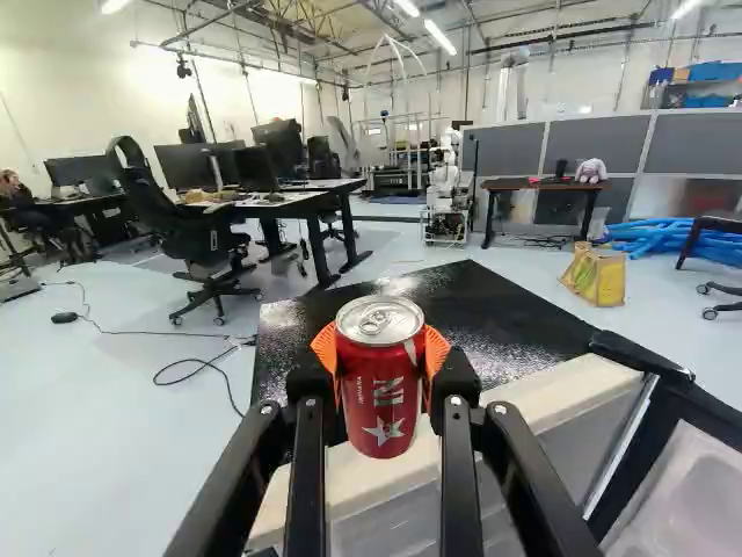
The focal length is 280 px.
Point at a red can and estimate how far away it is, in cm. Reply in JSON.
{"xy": [380, 399], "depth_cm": 17.3}
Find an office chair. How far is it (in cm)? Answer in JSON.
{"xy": [191, 239], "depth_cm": 175.5}
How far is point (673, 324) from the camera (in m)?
1.66
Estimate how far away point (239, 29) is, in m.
5.01
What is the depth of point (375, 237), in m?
3.73
